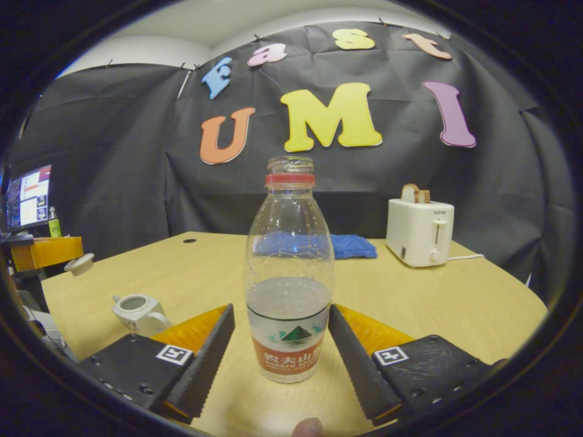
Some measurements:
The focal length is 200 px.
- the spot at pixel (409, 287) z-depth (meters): 0.30
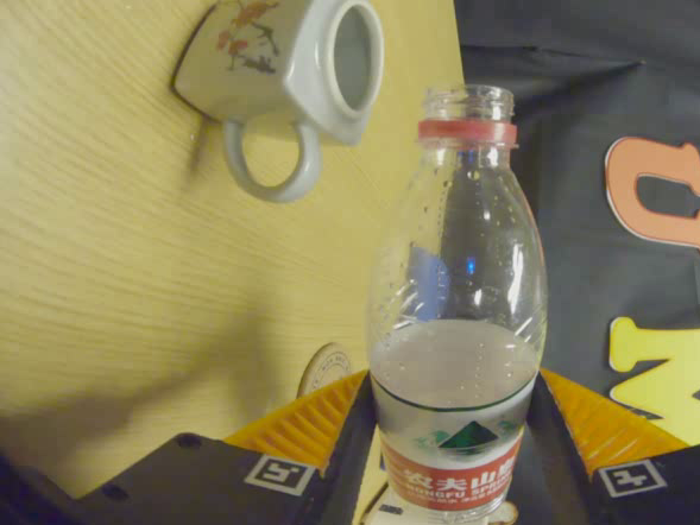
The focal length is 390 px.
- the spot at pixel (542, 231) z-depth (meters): 0.66
